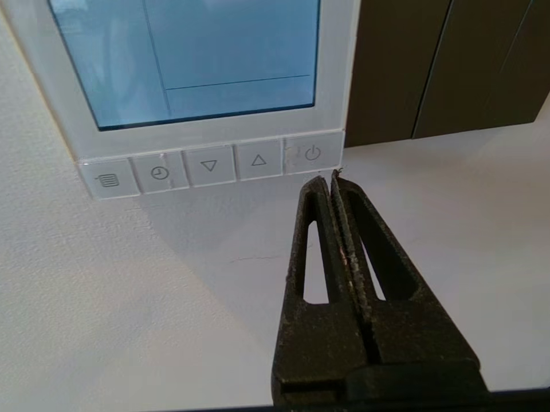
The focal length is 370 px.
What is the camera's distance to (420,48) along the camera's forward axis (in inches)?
4.52

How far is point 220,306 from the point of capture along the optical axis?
198 mm

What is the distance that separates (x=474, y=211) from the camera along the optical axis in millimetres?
188

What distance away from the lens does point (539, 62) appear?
128 mm

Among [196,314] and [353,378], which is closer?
[353,378]

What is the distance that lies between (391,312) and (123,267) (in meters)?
0.129

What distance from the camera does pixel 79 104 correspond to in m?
0.100

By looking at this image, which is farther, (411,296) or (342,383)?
(411,296)

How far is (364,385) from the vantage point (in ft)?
0.202

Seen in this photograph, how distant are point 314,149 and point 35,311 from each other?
152 millimetres

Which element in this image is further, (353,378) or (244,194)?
(244,194)

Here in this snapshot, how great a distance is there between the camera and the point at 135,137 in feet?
0.361

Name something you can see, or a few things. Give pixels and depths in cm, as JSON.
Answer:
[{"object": "dark brown plate", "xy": [454, 62], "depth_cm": 12.1}, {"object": "power button", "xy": [312, 153], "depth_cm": 12.4}, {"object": "panel", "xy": [200, 135], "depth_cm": 11.4}]

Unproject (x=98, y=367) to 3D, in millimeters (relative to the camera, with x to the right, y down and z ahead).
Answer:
(-102, 94, 213)

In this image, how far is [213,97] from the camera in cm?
10.7

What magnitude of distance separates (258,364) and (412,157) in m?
0.168

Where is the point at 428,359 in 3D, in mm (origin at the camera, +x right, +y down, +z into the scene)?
(28, 28, 67)

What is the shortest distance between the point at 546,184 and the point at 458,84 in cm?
10.0
